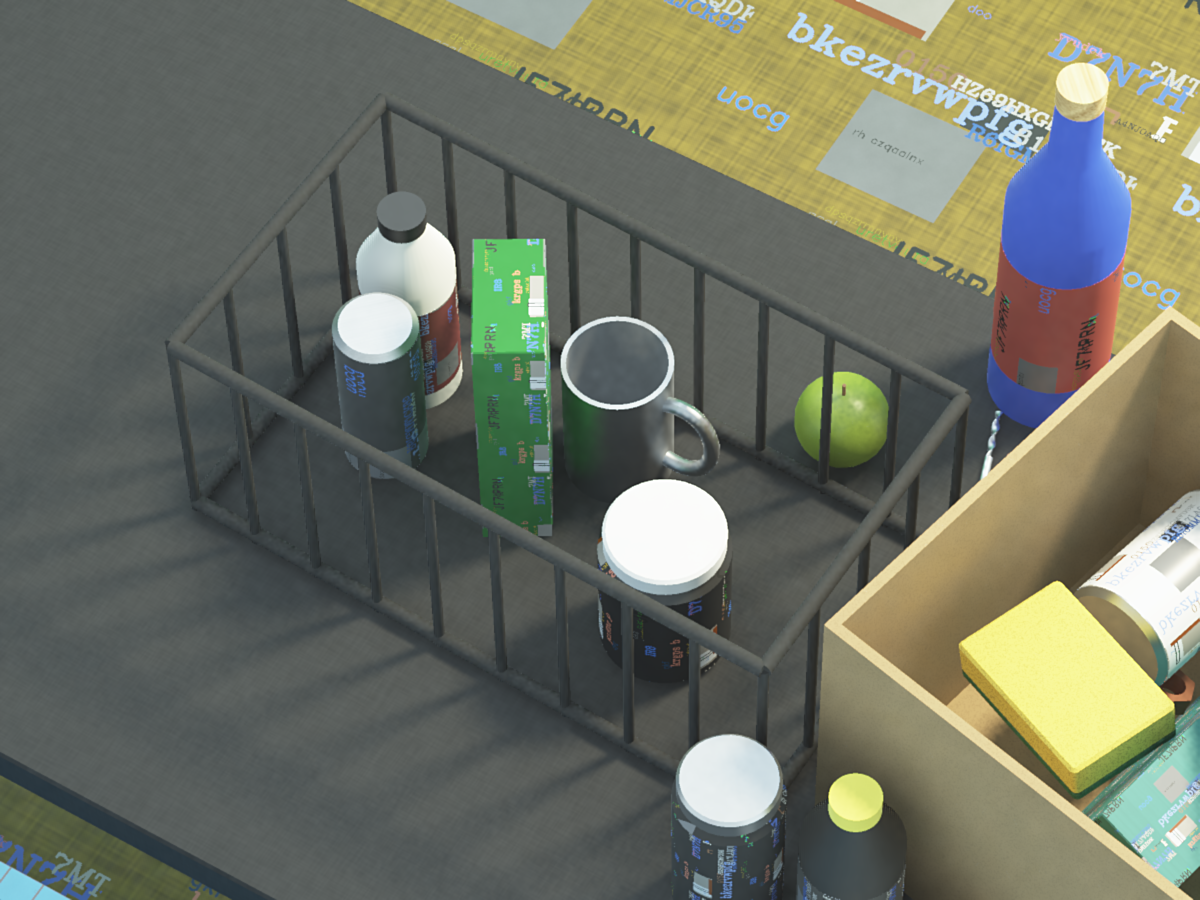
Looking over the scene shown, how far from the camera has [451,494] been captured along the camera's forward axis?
259.5cm

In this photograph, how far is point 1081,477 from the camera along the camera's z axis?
2652 millimetres

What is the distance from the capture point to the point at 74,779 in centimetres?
269.7

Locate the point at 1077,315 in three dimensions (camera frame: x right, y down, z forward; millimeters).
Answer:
(291, -82, 2729)

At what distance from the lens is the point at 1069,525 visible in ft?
8.816

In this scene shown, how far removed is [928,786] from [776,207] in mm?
538

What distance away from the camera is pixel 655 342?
275.4 centimetres

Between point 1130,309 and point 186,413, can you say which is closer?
point 186,413

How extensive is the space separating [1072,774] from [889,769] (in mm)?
107

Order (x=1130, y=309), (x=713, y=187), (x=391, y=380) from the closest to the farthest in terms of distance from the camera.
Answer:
1. (x=391, y=380)
2. (x=713, y=187)
3. (x=1130, y=309)

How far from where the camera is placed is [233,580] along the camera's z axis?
2.775m

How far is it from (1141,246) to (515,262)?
1.206 meters

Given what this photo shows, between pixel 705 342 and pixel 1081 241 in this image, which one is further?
pixel 705 342

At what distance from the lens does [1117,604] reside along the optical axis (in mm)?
2605

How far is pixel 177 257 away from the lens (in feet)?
9.562

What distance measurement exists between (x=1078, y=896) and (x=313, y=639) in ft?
1.753

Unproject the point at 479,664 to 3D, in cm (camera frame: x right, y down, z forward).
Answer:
(-7.3, 13.1, 272.8)
